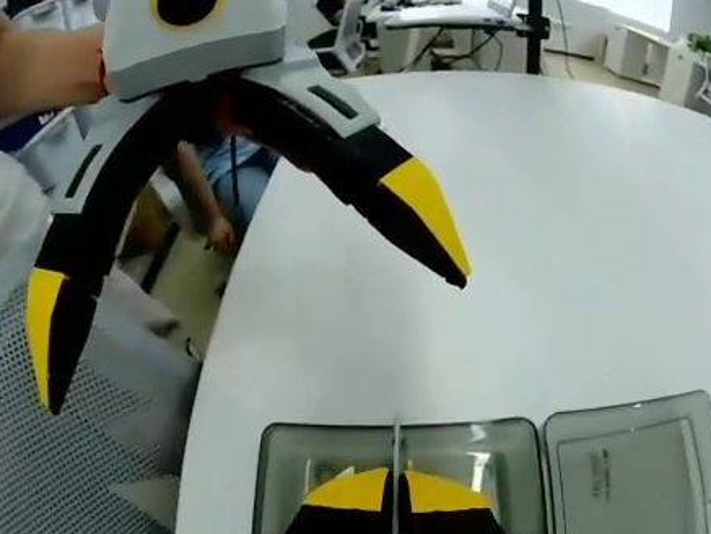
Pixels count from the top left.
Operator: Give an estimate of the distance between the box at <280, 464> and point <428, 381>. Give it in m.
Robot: 0.092 m or so.
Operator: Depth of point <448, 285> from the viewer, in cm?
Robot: It's 22.2 cm away.
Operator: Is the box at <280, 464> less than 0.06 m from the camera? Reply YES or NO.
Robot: NO
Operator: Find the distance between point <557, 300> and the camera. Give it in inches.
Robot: That's 7.8 in.
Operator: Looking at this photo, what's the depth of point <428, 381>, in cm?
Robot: Close to 17.9 cm.
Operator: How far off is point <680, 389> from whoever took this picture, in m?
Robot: Looks like 0.132 m.
